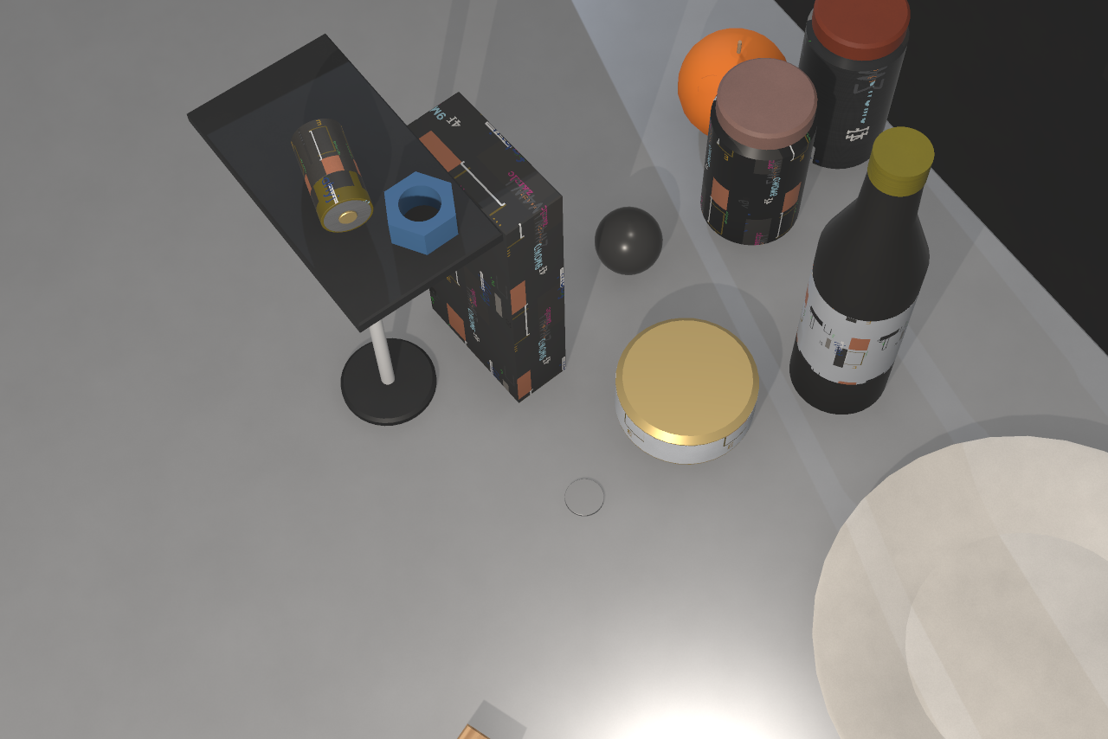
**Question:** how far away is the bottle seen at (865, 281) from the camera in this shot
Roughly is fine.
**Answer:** About 86 centimeters

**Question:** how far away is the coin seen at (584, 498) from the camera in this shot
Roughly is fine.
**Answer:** About 97 centimeters

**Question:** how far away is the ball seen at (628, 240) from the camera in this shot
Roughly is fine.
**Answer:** About 101 centimeters

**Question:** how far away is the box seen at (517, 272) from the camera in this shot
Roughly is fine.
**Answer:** About 87 centimeters

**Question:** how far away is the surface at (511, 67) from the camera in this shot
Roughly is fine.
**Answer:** About 112 centimeters

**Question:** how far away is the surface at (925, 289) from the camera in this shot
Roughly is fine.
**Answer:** About 103 centimeters

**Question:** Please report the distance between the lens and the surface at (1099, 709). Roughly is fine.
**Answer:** About 90 centimeters

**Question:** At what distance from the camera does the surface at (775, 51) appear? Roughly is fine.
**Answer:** About 105 centimeters

